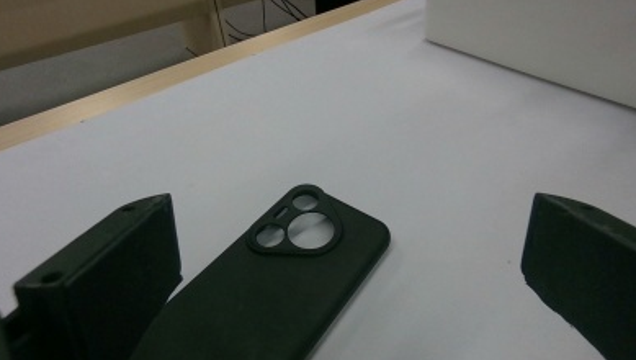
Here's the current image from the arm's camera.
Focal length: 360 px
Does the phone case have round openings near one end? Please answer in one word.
Yes
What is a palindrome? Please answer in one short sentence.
A palindrome is a word or phrase that reads the same forwards and backwards.
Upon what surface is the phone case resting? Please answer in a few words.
A white tabletop
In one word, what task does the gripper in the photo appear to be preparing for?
Grasping
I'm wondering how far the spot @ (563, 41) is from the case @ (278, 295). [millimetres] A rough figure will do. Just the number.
332
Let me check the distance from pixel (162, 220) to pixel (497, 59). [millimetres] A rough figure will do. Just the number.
391
